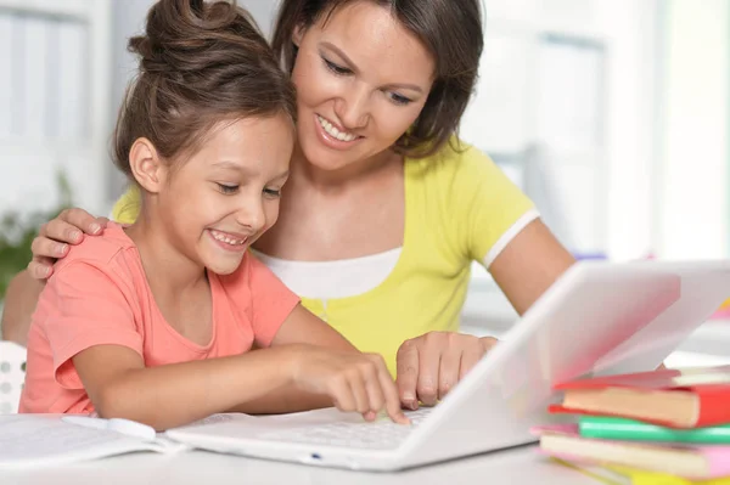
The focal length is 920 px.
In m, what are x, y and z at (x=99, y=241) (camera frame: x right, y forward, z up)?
(-0.34, 1.19, 0.00)

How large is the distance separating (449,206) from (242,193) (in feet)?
1.82

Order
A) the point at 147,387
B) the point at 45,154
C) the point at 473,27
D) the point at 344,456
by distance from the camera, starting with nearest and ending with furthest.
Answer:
1. the point at 344,456
2. the point at 147,387
3. the point at 473,27
4. the point at 45,154

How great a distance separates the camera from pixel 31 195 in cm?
312

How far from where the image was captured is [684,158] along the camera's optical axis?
13.7ft

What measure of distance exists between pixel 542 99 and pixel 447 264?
8.70ft

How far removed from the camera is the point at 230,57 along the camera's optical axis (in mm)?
1250

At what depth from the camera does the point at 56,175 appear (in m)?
3.12

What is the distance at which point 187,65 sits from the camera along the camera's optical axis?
124 cm

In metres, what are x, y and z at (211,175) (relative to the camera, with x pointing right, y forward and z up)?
(-0.20, 1.17, 0.08)

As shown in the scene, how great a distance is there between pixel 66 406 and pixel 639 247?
11.7ft

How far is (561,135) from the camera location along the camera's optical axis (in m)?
4.25

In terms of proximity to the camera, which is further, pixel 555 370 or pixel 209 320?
pixel 209 320

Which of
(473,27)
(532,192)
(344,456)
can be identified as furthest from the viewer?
(532,192)

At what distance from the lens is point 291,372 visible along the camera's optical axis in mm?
904

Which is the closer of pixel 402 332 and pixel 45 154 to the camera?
pixel 402 332

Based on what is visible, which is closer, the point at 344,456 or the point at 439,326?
the point at 344,456

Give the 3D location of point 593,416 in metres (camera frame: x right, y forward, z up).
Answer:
(0.18, 0.75, -0.14)

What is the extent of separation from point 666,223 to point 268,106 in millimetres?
3396

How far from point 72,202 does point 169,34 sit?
1.98 m

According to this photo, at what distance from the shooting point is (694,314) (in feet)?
3.01

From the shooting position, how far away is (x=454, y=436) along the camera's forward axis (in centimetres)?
75

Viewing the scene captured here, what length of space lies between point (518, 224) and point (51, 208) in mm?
2051
